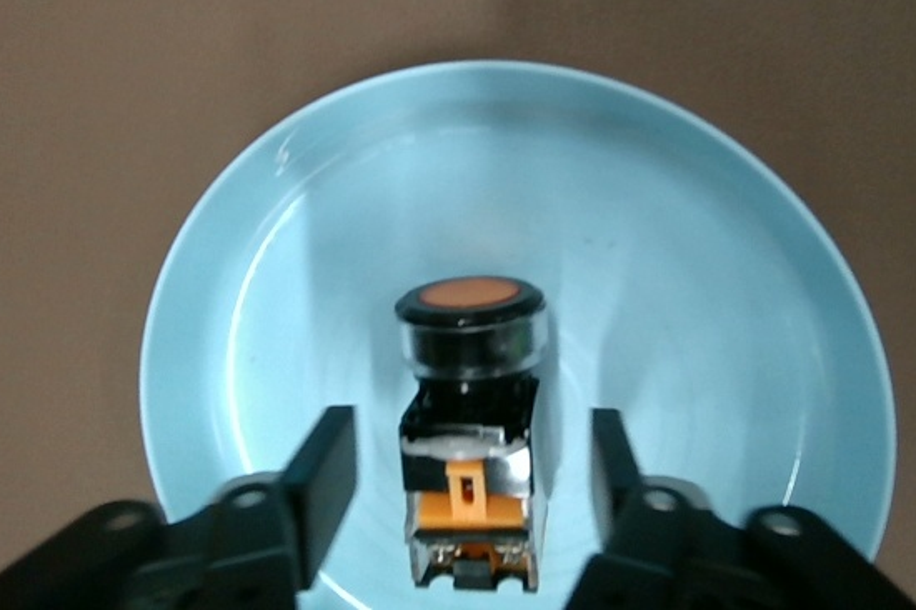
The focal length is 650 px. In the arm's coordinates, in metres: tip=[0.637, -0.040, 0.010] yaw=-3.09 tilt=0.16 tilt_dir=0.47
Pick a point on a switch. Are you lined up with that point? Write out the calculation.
Switch: pixel (470, 430)
Where the gripper would land: (471, 461)
Gap right in the image ≈ 0.006 m
Gap up in the image ≈ 0.021 m
Image right, in the arm's axes = (cos(yaw), sin(yaw)) = (cos(-3.09), sin(-3.09)) = (-0.999, -0.052)
Image up, in the arm's axes = (-sin(yaw), cos(yaw)) = (0.052, -0.999)
Move = gap right × image right + gap up × image up = 0.006 × (-0.999, -0.052) + 0.021 × (0.052, -0.999) = (-0.005, -0.021) m
Target = tip + move = (0.637, -0.040) + (-0.005, -0.021) = (0.632, -0.061) m
Length of the move = √((-0.005)² + (-0.021)²) = 0.022 m
Lined up (within 0.02 m)? 0.022 ≥ 0.02, so no
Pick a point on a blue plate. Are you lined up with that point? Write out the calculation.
Blue plate: pixel (723, 294)
Where the gripper would land: (471, 461)
Gap right in the image ≈ 0.062 m
Gap up in the image ≈ 0.043 m
Image right, in the arm's axes = (cos(yaw), sin(yaw)) = (cos(-3.09), sin(-3.09)) = (-0.999, -0.052)
Image up, in the arm's axes = (-sin(yaw), cos(yaw)) = (0.052, -0.999)
Move = gap right × image right + gap up × image up = 0.062 × (-0.999, -0.052) + 0.043 × (0.052, -0.999) = (-0.060, -0.046) m
Target = tip + move = (0.637, -0.040) + (-0.060, -0.046) = (0.577, -0.086) m
Length of the move = √((-0.060)² + (-0.046)²) = 0.076 m
Lined up (within 0.02 m)? 0.076 ≥ 0.02, so no
